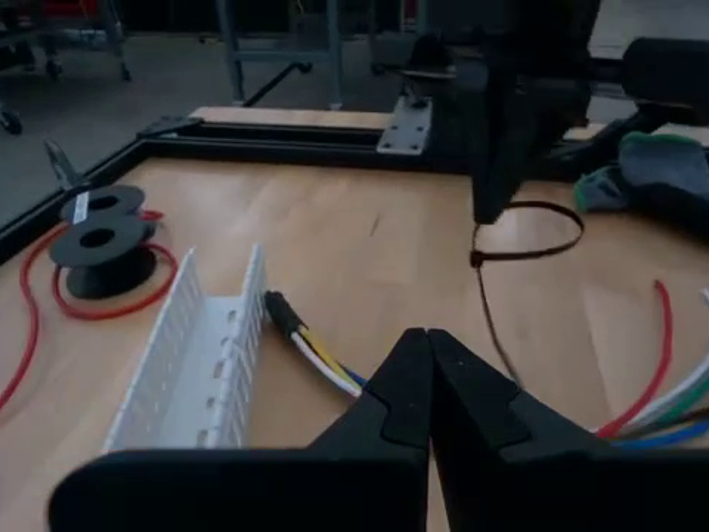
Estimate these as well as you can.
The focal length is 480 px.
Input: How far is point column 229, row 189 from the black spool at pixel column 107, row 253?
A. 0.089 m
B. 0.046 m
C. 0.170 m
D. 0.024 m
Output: C
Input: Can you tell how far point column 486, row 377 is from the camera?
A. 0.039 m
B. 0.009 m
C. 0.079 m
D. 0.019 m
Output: C
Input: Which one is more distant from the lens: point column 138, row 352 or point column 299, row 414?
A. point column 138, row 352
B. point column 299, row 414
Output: A
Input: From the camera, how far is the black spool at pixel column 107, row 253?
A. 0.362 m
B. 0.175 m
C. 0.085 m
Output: A
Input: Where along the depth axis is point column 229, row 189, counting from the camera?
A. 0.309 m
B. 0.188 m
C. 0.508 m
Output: C
